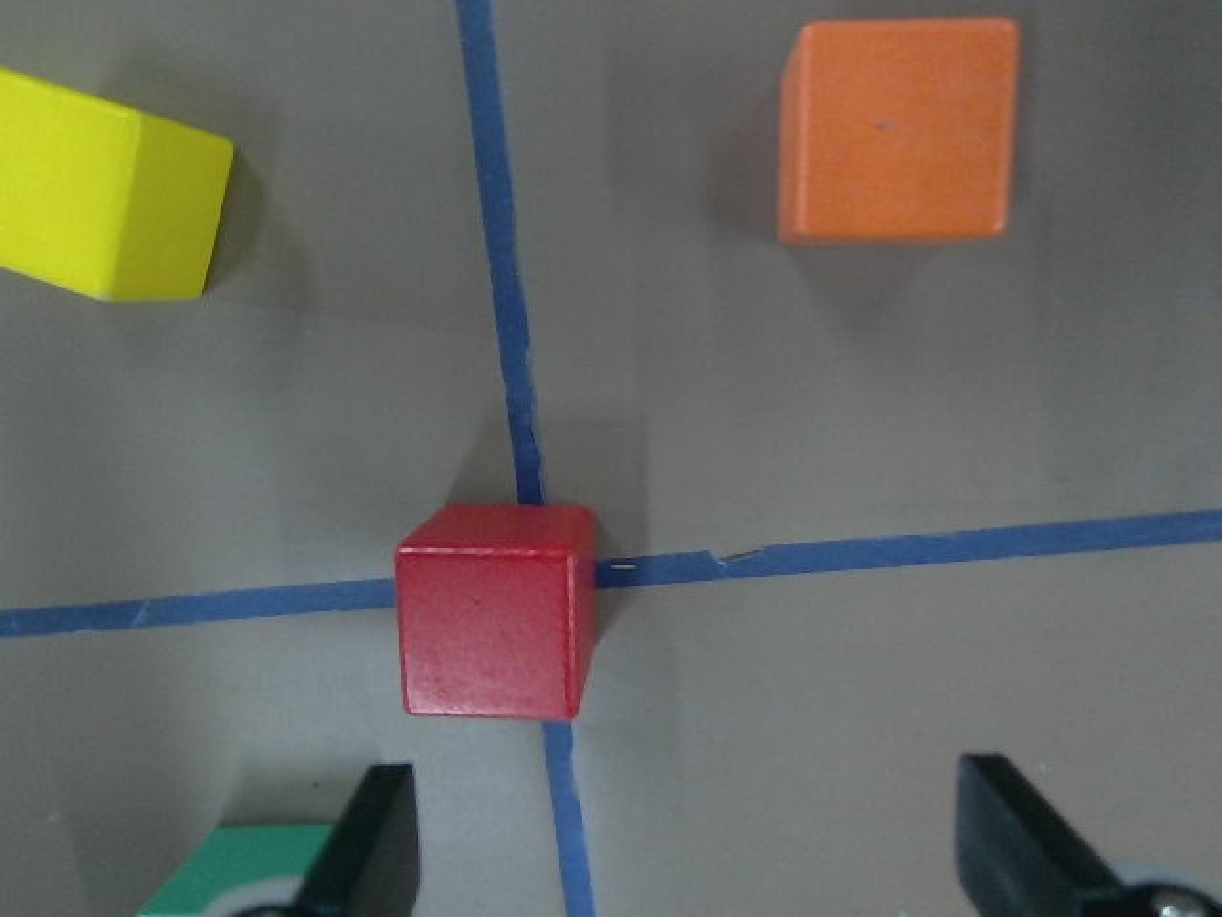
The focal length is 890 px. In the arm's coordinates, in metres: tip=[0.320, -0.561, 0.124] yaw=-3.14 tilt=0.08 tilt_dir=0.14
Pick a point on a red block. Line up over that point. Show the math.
Red block: pixel (493, 581)
Spot straight below the gripper: (685, 600)
Offset right in the image ≈ -0.049 m
Offset up in the image ≈ 0.019 m
Image right, in the arm's axes = (cos(yaw), sin(yaw)) = (cos(-3.14), sin(-3.14)) = (-1.000, -0.002)
Image up, in the arm's axes = (-sin(yaw), cos(yaw)) = (0.002, -1.000)
Move = offset right × image right + offset up × image up = -0.049 × (-1.000, -0.002) + 0.019 × (0.002, -1.000) = (0.049, -0.019) m
Goal = tip + move = (0.320, -0.561) + (0.049, -0.019) = (0.369, -0.580) m
Length of the move = √(0.049² + (-0.019)²) = 0.053 m
Lined up already (within 0.02 m)? 0.053 ≥ 0.02, so no
